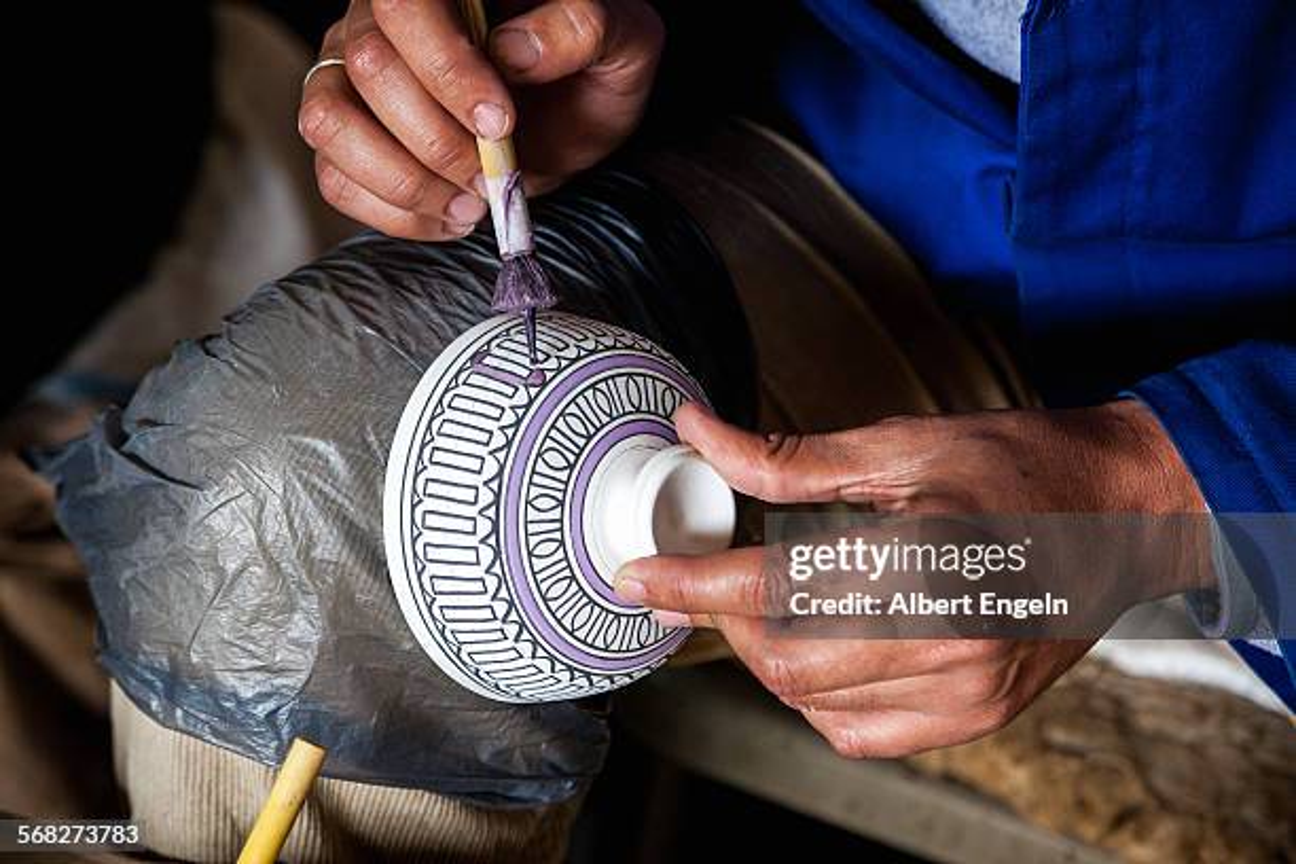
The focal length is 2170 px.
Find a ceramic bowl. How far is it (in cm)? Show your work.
Pixel: (545, 507)
Endpoints: (507, 697), (574, 316)
Span in pixels = √((574 - 507)² + (697 - 316)²) = 387 px
Real span ≈ 12.5 cm
Distance from the camera = focal length × real span / span in pixels = 2170 × 12.5 / 387 = 70.1 cm
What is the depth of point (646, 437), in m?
0.71
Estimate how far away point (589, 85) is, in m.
0.82
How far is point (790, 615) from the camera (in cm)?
65.7
